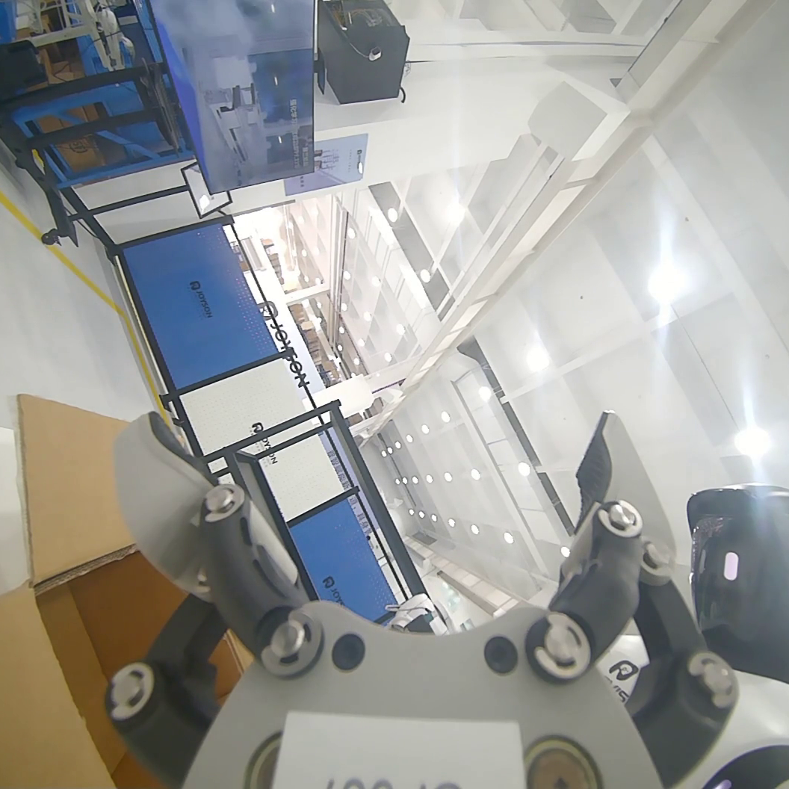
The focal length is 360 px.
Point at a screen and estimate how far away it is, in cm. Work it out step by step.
Pixel: (252, 96)
Edges: (178, 96), (312, 96)
Apparent span = 312 − 178 = 134 px
Physical span ≈ 81.4 cm
Distance from the camera = focal length × physical span / apparent span = 360 × 81.4 / 134 = 218.7 cm
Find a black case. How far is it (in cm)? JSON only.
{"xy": [361, 54], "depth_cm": 263.9}
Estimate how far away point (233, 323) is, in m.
3.109
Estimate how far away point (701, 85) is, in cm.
357.7
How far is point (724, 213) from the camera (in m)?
3.849
